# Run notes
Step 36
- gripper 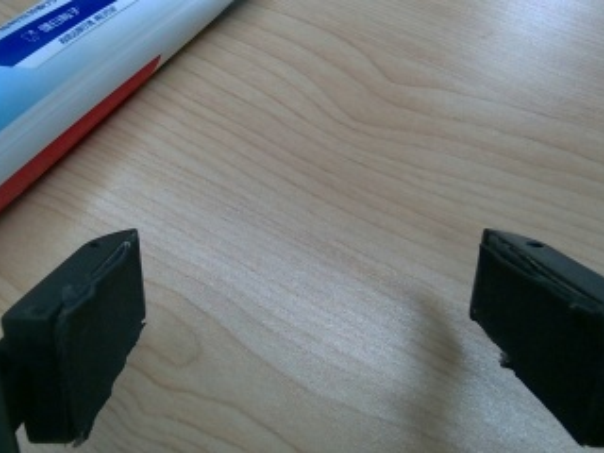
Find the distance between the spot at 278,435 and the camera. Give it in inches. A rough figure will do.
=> 4 inches
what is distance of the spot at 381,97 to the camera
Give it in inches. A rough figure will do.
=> 6 inches
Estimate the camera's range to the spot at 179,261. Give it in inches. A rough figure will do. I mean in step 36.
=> 5 inches
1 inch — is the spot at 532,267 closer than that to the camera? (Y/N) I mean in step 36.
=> N
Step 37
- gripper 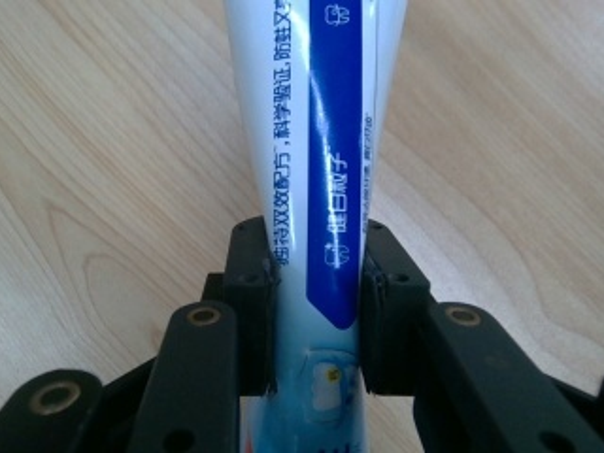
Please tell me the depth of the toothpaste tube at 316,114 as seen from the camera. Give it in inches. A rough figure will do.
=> 3 inches
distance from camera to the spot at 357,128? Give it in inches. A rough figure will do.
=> 3 inches
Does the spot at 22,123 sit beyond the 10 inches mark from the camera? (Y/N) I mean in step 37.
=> N
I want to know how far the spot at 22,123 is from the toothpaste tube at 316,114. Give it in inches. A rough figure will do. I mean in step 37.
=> 6 inches
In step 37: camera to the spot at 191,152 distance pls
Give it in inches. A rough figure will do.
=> 7 inches
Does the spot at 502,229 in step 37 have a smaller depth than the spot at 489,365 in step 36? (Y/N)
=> N
